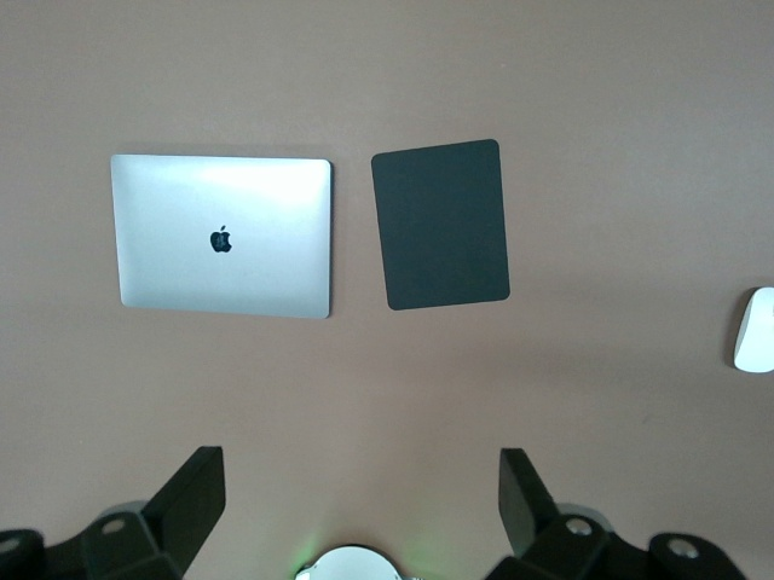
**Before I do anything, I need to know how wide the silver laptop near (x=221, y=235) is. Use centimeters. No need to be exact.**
21 centimeters

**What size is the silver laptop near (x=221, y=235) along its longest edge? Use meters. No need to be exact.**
0.30 meters

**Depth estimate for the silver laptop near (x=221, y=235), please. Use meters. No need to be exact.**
0.64 meters

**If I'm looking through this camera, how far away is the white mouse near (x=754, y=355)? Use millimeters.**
596 millimeters

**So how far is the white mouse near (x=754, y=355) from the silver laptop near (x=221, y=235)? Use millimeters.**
716 millimeters

